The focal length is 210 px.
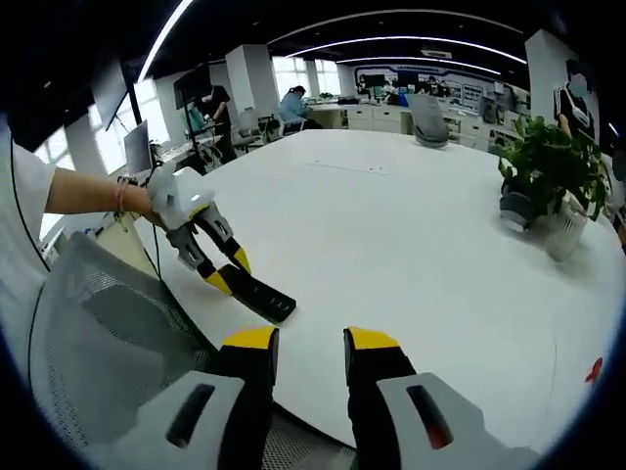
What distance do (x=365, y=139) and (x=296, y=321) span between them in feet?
2.947

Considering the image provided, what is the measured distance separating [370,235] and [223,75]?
5.095 meters

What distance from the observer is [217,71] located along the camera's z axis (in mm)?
3169

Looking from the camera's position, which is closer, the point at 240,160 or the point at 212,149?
the point at 240,160

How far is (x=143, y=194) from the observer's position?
218 millimetres

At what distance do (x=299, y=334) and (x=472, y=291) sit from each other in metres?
0.262

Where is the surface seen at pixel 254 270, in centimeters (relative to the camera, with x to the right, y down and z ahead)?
(-9.7, 6.3, 34.0)

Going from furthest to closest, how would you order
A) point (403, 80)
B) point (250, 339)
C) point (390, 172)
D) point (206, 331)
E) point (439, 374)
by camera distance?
point (403, 80) > point (390, 172) > point (206, 331) > point (439, 374) > point (250, 339)

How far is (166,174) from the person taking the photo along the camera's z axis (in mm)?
182

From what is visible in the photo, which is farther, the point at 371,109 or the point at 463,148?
the point at 371,109

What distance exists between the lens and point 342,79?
4.520 metres

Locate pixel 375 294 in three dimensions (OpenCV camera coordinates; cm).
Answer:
(8.9, 8.4, 26.9)

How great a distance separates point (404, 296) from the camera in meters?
0.256

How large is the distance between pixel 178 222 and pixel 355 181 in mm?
456

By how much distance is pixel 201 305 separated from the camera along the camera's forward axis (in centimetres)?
28.8

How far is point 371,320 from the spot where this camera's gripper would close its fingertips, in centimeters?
14.0

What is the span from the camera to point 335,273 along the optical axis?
309mm

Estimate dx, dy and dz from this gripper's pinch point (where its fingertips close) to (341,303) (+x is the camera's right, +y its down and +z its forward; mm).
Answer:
(30, 39, 140)

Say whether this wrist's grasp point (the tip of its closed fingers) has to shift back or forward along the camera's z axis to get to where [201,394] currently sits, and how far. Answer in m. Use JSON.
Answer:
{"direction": "back", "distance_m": 0.083}

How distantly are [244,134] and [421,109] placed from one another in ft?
8.713

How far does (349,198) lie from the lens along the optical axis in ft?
1.565

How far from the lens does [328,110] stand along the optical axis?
2.606 m

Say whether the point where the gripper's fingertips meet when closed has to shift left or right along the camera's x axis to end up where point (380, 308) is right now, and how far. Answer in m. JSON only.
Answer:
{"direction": "right", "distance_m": 0.080}

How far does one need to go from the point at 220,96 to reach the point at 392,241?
9.696 ft

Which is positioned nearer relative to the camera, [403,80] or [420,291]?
[420,291]

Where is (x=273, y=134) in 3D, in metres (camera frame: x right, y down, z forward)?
(-0.614, -1.602, 3.001)

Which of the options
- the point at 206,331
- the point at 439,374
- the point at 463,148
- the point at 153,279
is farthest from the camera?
the point at 463,148
